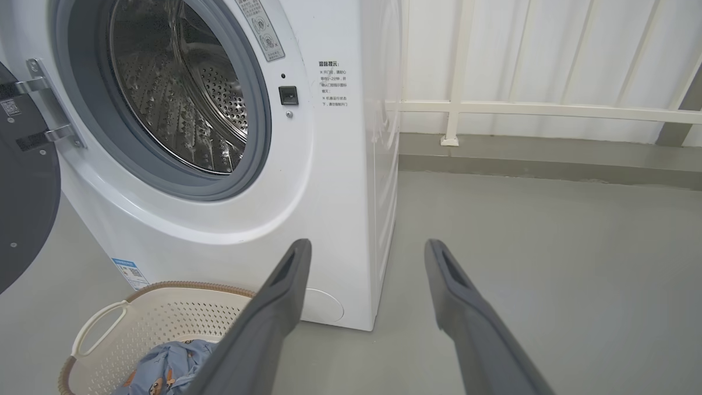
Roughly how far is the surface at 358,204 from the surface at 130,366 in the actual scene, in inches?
19.7 inches

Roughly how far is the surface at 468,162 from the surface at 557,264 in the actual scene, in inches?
19.4 inches

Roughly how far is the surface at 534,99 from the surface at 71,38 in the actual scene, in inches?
48.4 inches

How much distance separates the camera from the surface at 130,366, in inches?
19.6 inches

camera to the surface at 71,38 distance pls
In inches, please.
14.7 inches

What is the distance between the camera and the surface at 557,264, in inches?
26.5 inches

